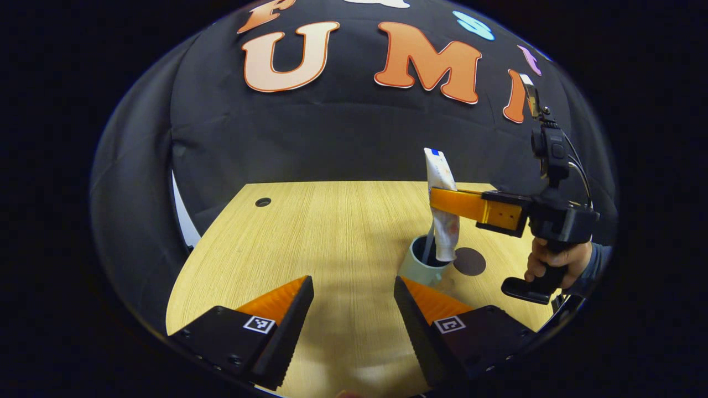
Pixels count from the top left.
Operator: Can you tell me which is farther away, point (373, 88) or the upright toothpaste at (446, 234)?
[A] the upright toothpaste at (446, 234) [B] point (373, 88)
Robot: [B]
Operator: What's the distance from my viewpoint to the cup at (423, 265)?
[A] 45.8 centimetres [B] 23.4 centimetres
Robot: [B]
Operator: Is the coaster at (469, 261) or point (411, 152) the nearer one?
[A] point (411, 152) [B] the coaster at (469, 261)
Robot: [B]
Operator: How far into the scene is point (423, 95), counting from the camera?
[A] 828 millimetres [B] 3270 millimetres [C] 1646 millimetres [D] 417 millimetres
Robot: [D]
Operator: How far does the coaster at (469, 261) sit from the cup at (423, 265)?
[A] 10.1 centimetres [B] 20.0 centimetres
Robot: [B]
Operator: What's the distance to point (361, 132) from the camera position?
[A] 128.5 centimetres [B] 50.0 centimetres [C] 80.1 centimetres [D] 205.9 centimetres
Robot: [B]
